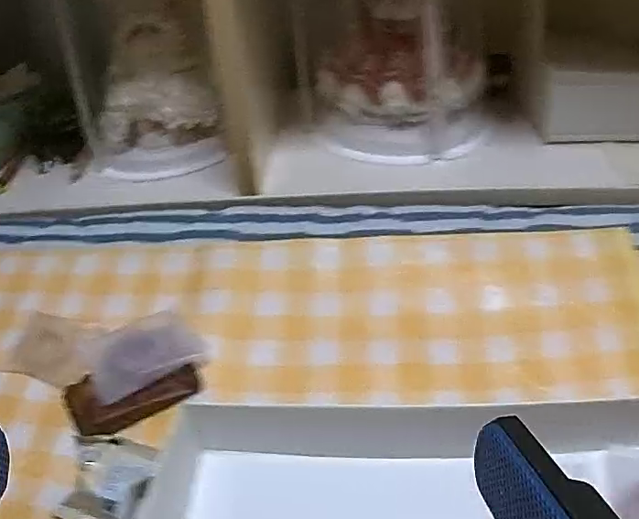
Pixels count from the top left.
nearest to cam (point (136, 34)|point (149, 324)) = point (149, 324)
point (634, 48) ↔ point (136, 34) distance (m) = 0.51
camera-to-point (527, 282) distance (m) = 0.38
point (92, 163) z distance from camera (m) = 0.56
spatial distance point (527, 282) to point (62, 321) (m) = 0.34
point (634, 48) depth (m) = 0.50
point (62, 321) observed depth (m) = 0.39
